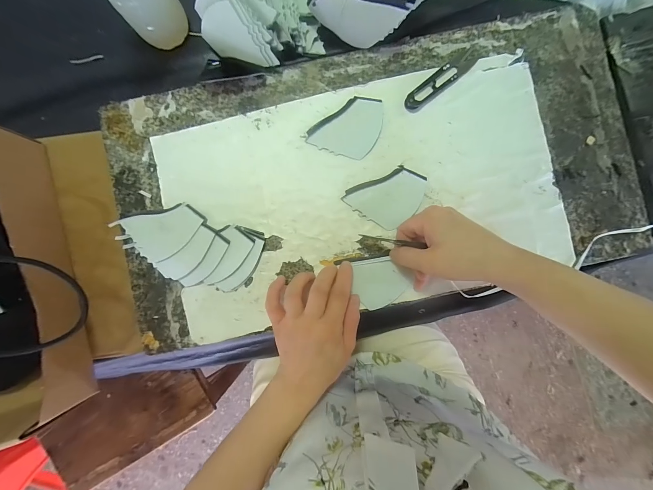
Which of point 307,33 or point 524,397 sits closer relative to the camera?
point 307,33

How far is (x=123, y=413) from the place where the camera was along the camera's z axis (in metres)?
0.575

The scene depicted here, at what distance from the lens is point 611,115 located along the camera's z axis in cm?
32.7

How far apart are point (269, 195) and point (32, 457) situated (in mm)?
924

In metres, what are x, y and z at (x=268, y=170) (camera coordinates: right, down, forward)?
(-0.068, -0.087, 0.325)

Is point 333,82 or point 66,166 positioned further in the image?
point 66,166

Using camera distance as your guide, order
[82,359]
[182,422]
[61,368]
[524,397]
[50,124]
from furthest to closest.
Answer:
1. [524,397]
2. [182,422]
3. [50,124]
4. [82,359]
5. [61,368]

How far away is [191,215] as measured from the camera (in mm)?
322

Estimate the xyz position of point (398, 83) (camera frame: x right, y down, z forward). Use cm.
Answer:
(8.4, -18.9, 32.6)

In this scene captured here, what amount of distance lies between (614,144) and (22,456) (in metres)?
1.255

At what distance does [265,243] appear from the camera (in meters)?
0.325

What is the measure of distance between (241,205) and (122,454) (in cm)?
62.0

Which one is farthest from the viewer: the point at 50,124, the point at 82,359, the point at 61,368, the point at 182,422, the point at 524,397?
the point at 524,397

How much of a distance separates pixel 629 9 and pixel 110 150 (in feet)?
2.121

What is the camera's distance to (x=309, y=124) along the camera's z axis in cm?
32.9

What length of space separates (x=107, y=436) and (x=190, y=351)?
0.353 meters

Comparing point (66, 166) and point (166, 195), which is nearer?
point (166, 195)

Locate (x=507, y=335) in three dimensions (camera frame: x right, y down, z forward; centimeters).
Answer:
(68.5, 34.3, 105.7)

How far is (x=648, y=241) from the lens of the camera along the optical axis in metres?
0.324

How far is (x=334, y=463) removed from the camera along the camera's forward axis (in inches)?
8.73

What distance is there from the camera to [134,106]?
0.334 m

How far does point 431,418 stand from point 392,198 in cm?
22.9

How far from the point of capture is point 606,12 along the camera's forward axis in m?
0.338
